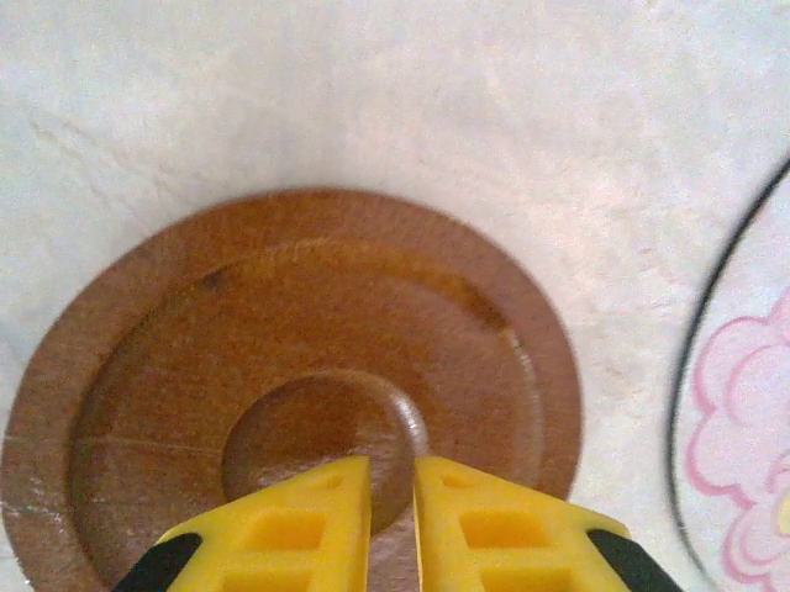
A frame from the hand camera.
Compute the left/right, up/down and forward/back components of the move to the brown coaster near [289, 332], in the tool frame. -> left 0.7 in, then up 1.1 in, then forward 0.3 in
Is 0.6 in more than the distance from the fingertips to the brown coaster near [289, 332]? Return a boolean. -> false
